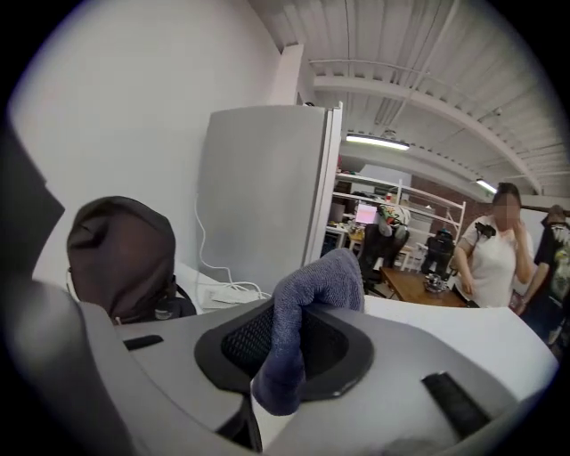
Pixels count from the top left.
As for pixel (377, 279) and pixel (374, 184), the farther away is pixel (374, 184).
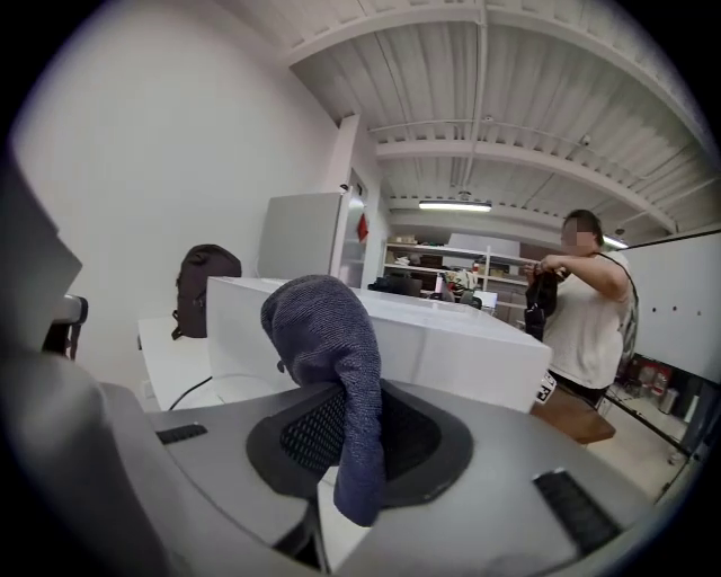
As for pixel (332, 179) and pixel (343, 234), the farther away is pixel (332, 179).
